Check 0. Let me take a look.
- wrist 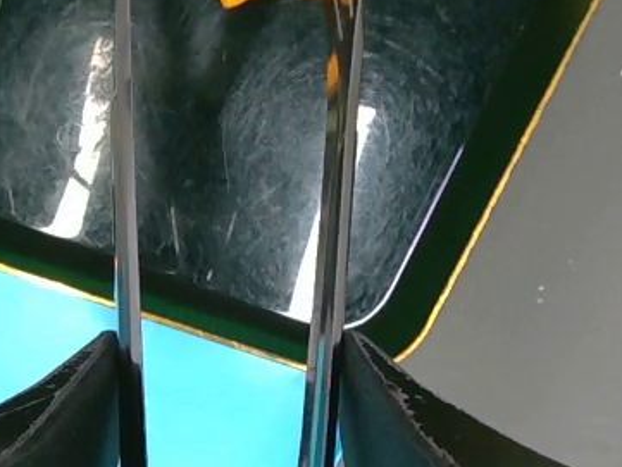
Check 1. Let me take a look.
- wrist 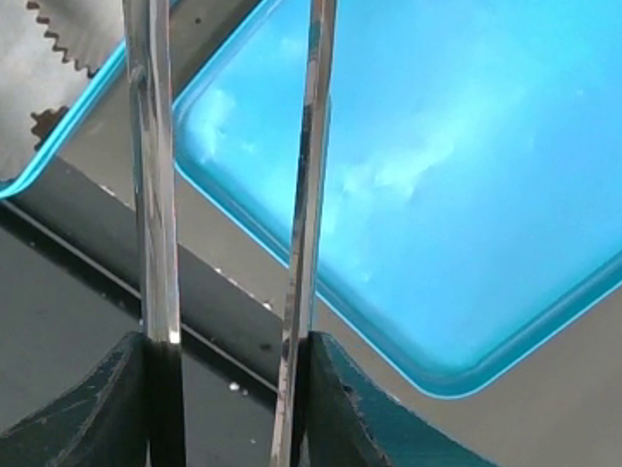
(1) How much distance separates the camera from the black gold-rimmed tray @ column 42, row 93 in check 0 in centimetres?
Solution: Approximately 21.4 centimetres.
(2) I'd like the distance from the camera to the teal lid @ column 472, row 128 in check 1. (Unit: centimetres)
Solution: 27.2 centimetres from the camera.
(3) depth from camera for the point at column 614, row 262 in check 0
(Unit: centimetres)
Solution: Around 27.2 centimetres.
